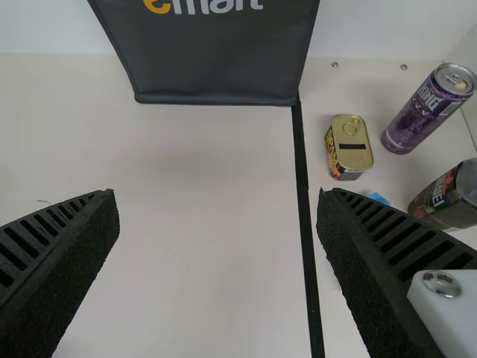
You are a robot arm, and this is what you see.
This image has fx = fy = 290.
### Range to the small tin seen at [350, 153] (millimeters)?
452 mm

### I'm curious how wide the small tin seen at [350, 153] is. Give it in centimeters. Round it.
6 cm

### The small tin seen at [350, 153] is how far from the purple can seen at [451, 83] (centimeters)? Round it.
15 cm

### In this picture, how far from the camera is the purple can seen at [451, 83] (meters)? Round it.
0.38 m

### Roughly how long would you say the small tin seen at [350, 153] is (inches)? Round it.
4 in

